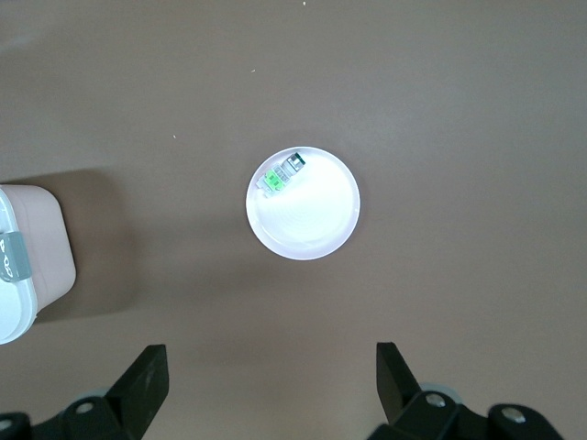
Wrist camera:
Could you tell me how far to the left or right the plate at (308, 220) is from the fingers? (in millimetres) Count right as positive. 37
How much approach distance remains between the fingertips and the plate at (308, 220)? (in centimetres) 43.4
